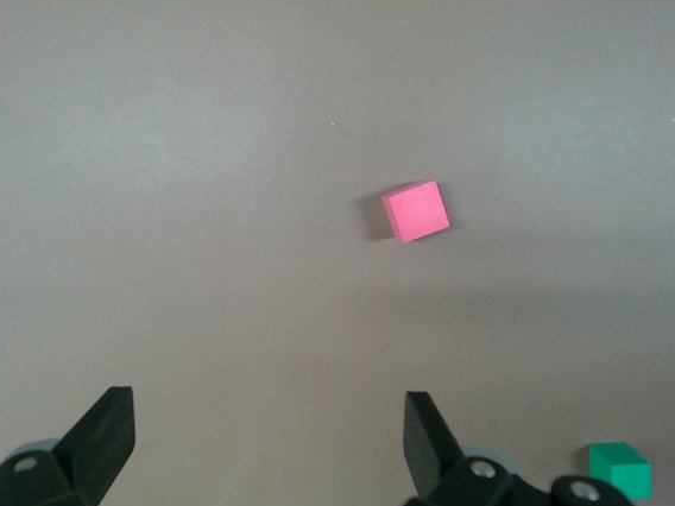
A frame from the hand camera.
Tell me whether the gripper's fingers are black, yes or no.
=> Yes, the gripper's fingers are black.
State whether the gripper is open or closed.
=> The gripper is open.
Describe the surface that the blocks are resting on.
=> The blocks are resting on a plain, smooth grey surface.
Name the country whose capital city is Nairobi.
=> Nairobi is the capital city of Kenya.
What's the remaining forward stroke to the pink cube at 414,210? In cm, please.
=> 40.1
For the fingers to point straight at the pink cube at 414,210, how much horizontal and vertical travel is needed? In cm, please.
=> right by 15.0 and up by 6.7
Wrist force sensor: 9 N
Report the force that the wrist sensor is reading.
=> The wrist force sensor reads 9 N.
